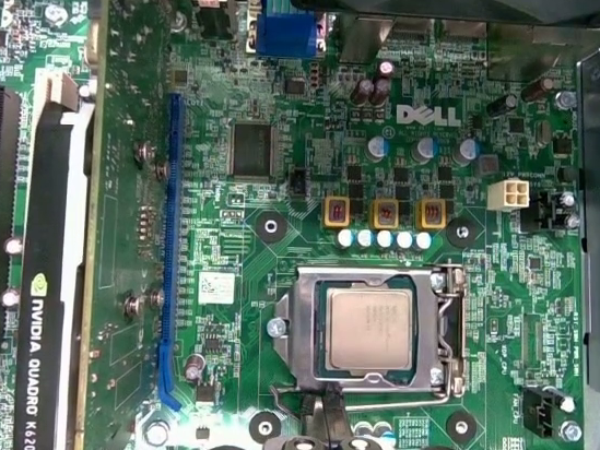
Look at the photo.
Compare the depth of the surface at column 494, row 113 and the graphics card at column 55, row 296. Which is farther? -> The surface at column 494, row 113
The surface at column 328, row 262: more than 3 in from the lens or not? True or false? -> True
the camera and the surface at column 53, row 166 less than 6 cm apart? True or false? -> False
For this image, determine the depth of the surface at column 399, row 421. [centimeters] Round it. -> About 16 cm
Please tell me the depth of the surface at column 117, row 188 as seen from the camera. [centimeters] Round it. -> About 10 cm
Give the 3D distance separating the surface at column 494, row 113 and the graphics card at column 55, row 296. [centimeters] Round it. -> About 17 cm
